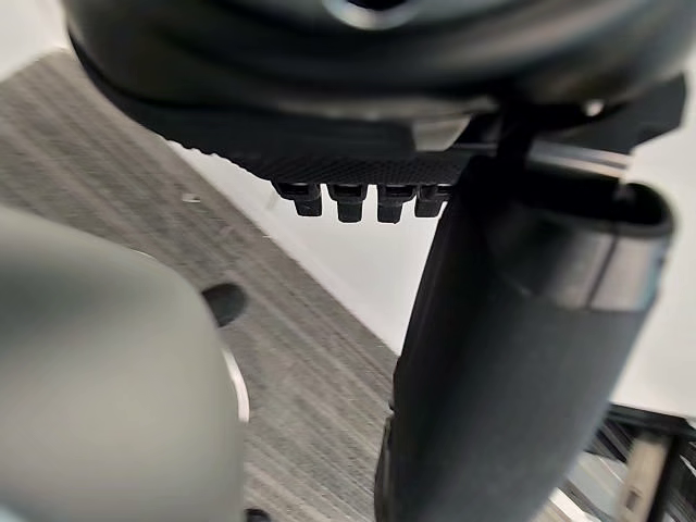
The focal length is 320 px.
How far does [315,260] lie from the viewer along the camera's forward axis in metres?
0.573

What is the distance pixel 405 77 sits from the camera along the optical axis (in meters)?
0.042

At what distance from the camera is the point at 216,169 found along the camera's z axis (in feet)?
1.759

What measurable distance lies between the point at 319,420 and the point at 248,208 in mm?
432

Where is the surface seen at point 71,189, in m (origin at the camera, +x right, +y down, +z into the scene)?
(-0.478, -0.144, 0.524)

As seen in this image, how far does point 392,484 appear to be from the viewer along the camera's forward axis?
0.242 ft

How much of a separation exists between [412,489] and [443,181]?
2.62 inches

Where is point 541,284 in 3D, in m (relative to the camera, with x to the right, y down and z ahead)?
(0.024, 0.001, 0.043)

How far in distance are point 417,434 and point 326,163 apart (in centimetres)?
5.6

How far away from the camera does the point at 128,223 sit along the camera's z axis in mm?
549

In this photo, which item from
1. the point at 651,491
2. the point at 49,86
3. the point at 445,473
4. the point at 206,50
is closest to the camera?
the point at 206,50

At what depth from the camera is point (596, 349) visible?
0.046 meters

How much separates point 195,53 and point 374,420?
28.74 inches

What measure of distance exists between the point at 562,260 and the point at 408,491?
2.27 inches

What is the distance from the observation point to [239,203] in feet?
1.961

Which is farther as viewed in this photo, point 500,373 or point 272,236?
point 272,236

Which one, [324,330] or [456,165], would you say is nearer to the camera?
[456,165]

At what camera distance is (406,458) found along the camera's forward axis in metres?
0.068

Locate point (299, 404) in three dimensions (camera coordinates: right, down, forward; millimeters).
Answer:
(-124, 246, 630)

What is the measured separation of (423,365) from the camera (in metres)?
0.061

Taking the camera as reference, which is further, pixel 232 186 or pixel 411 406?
pixel 232 186

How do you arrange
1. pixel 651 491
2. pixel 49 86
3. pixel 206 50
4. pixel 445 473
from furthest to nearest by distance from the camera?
1. pixel 49 86
2. pixel 651 491
3. pixel 445 473
4. pixel 206 50

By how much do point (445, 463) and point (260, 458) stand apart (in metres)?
0.642
